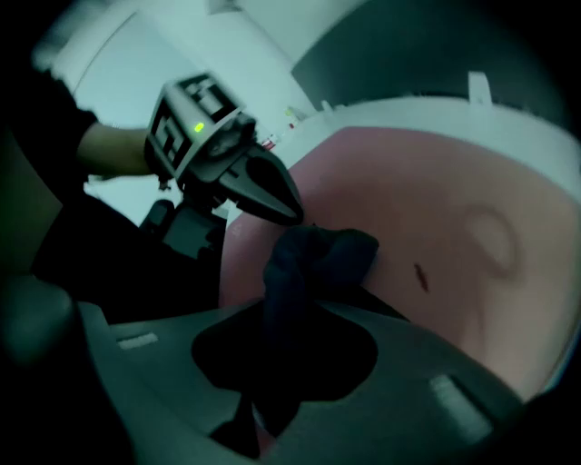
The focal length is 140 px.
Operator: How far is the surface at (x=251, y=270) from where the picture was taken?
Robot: 7.0 in
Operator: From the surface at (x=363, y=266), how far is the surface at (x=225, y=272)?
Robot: 8.3 in
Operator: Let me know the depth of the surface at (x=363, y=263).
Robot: 4.0 in
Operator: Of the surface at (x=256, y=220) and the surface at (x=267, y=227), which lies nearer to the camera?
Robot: the surface at (x=267, y=227)
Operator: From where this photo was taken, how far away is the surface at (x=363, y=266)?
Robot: 4.0 in
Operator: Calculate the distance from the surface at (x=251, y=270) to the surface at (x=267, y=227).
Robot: 2.7 in
